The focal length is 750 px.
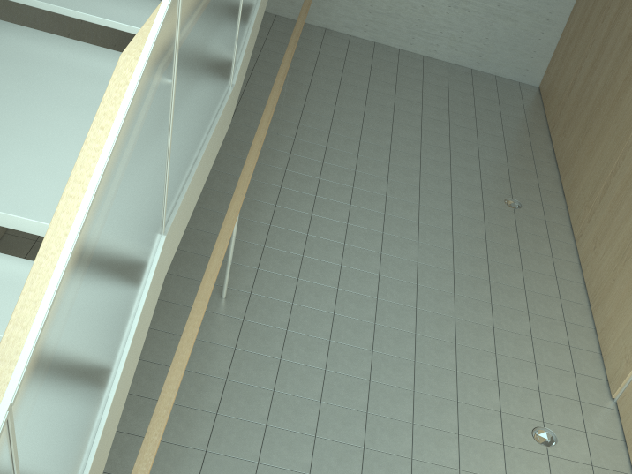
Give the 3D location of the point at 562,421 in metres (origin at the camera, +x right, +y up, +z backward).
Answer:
(1.79, -1.30, -5.29)

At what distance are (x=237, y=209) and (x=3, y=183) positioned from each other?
5.96 feet

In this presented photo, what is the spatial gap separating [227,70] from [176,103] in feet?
4.20

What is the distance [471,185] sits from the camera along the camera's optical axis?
795 centimetres

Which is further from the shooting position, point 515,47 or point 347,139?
point 515,47

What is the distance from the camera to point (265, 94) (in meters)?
8.59

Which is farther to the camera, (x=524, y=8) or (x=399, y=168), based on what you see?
(x=524, y=8)

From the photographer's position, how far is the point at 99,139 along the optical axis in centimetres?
253

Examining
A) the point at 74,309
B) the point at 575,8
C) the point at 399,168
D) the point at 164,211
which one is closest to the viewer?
the point at 74,309

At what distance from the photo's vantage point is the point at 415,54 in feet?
34.6

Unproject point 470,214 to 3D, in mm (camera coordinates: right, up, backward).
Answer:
(1479, 199, -7473)

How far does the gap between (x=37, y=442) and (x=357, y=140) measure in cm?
653

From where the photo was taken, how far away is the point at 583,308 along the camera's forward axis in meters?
6.56

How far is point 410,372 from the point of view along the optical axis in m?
5.37

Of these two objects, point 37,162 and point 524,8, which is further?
point 524,8

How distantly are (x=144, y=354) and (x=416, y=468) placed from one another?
194 cm

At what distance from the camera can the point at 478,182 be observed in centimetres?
804

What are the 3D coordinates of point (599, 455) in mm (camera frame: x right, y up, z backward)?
(1997, -1497, -5066)

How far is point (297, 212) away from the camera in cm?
681

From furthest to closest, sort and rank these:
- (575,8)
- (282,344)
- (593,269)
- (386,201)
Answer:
(575,8)
(386,201)
(593,269)
(282,344)

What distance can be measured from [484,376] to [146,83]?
3808 millimetres

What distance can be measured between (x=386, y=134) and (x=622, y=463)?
14.8 ft

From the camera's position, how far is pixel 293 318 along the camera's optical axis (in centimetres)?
560
